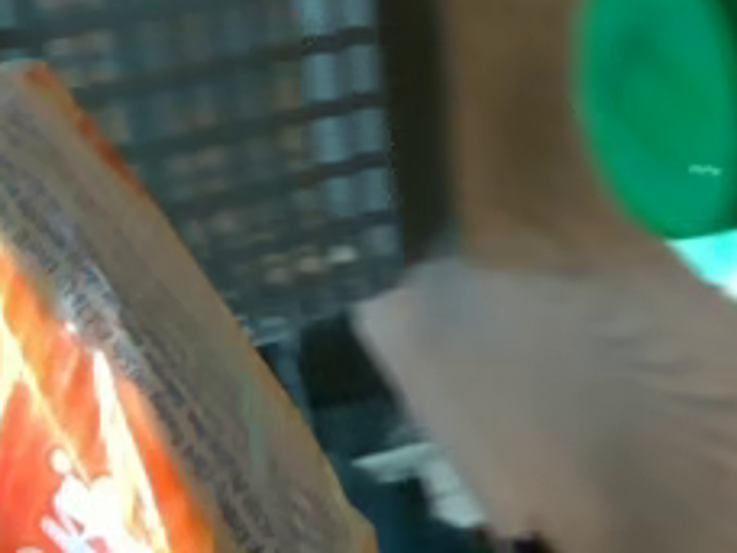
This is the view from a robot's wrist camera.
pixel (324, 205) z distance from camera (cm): 61.0
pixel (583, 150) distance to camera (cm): 46.0
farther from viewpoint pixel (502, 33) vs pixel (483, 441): pixel (483, 441)
